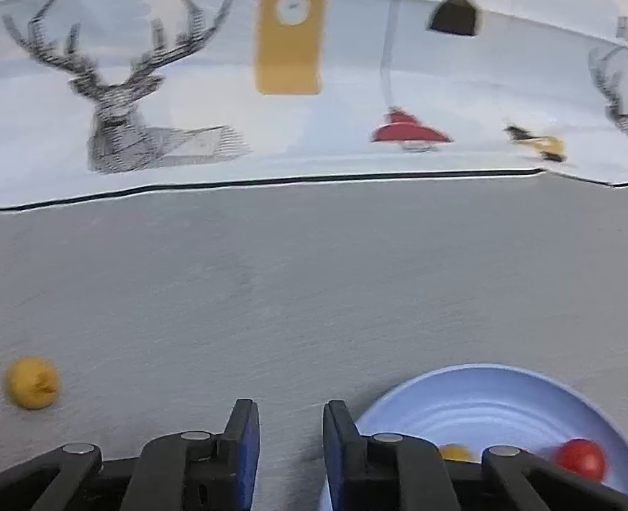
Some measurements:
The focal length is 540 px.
Say the depth of point (613, 373).

The picture puts point (613, 373) at a depth of 33 centimetres.

I'm wondering how far point (374, 375) is from point (613, 373).

In the real scene, point (613, 373) and point (374, 375) are separated by 18 centimetres, point to point.

What depth would a depth sensor at the camera report for point (374, 375)?

Point (374, 375) appears at a camera distance of 30 centimetres.

Point (380, 358) is less than 60 centimetres from camera, true? Reply YES or NO.

YES

Does the gap between the lens and point (167, 163) exceed 20 centimetres? Reply YES or NO.

YES

Is the distance from the camera to point (122, 39) smaller than the distance from the camera to point (546, 157)? Reply YES or NO.

YES

